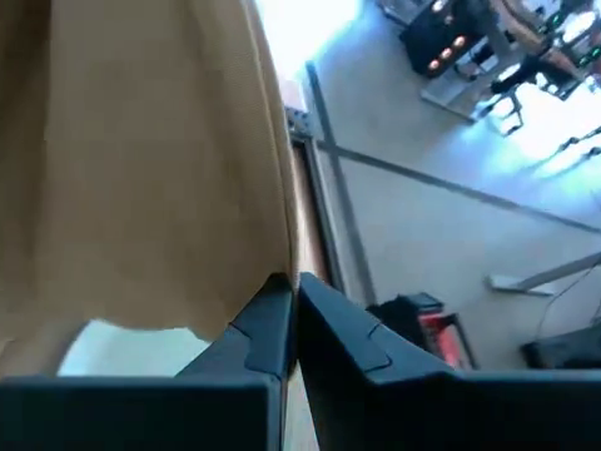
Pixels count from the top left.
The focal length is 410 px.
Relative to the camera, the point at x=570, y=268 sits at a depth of 8 feet.
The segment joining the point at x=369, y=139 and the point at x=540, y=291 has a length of 5 feet.
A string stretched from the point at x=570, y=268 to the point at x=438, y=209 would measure 3 feet.
